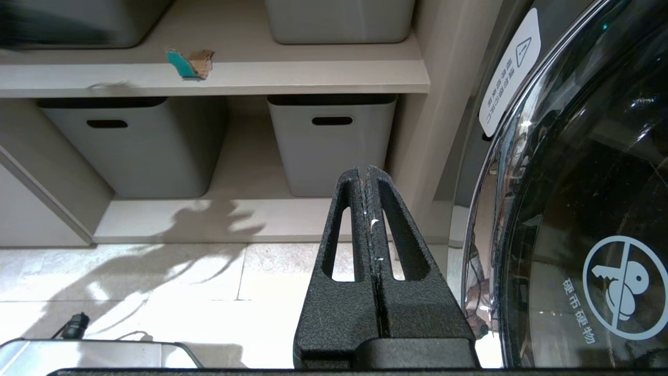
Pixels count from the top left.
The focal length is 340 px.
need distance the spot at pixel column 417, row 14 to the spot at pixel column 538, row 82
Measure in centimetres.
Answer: Approx. 39.5 centimetres.
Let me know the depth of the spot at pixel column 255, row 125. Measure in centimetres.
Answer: Approx. 105.3 centimetres.
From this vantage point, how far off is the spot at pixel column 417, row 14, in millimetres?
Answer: Approx. 546 millimetres.
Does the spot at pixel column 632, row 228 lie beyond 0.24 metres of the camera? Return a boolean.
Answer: False
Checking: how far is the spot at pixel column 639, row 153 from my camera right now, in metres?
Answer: Approx. 0.166 metres.
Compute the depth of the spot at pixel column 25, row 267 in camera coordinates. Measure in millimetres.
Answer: Approx. 789 millimetres.
